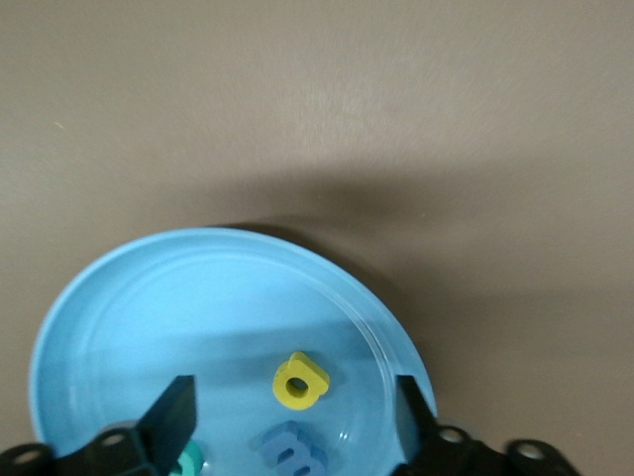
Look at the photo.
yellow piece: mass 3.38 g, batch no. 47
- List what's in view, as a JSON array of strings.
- ["blue plate", "yellow letter-shaped piece", "blue piece with holes", "teal piece, partly hidden", "two black gripper fingers", "plain brownish-grey surface"]
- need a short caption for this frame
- Gripper over plate with foam-like pieces
- Camera distance of the blue plate at 179,298? Use cm.
- 19.2 centimeters.
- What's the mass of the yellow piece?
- The yellow piece has a mass of 3.38 g.
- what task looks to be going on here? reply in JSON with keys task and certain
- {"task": "picking up or placing small shaped pieces on a plate", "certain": false}
- The spot at 168,390 further away than the spot at 226,295?
- No.
